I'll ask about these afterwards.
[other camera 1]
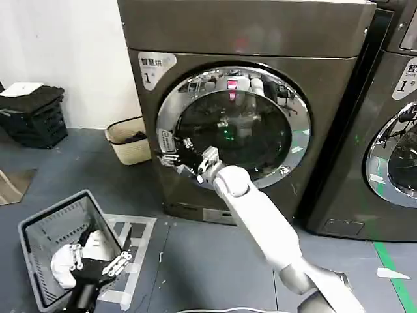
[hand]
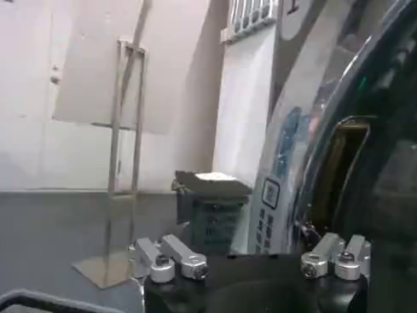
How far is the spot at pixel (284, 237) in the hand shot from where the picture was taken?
~19.4 cm
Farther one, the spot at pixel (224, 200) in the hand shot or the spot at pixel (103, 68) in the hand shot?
the spot at pixel (224, 200) in the hand shot
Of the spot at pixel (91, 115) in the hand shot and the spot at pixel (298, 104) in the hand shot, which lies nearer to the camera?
the spot at pixel (298, 104) in the hand shot
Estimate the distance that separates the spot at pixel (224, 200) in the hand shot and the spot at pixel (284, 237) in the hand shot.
~141.8 cm
